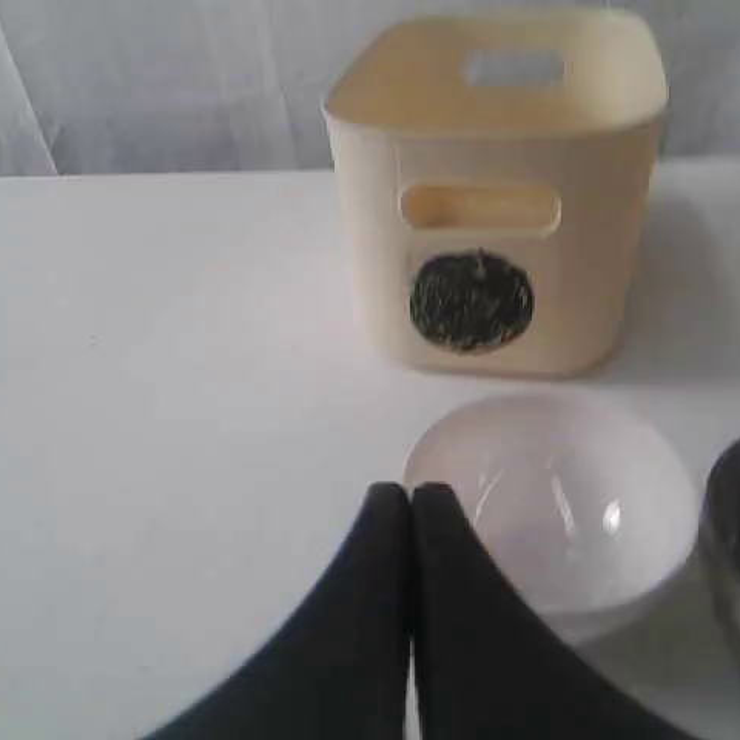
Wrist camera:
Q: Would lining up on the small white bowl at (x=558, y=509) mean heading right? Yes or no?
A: Yes.
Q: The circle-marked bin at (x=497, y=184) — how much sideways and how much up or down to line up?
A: Right by 45 mm / up by 13 mm.
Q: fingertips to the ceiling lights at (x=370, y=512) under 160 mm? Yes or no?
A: Can't see any ceiling lights.
